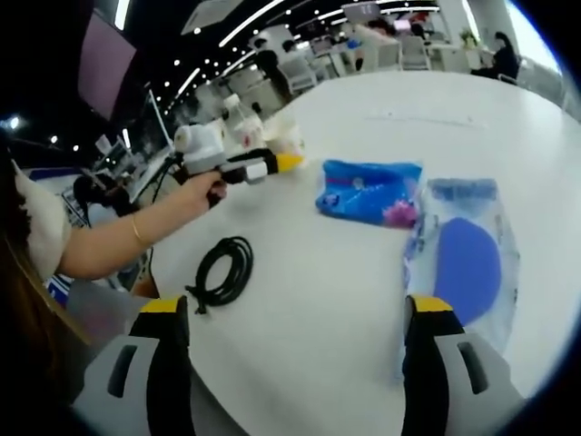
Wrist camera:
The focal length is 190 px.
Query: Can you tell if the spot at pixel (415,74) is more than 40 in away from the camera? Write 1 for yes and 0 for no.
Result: 0
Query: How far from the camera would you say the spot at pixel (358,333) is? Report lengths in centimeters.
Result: 14.0 cm
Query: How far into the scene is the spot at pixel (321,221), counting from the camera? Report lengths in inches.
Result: 9.8 in
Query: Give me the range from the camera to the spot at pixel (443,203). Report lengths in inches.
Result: 6.6 in
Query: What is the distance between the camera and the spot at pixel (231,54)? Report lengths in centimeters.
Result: 338.3 cm
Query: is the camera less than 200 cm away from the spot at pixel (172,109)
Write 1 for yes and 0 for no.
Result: 0
